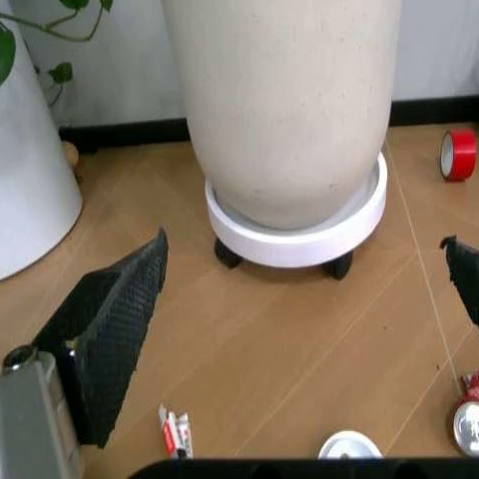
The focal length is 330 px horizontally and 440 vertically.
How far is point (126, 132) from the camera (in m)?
1.091
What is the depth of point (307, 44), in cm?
41.1
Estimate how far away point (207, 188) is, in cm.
69.7
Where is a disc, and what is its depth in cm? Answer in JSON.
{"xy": [349, 445], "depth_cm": 44.8}
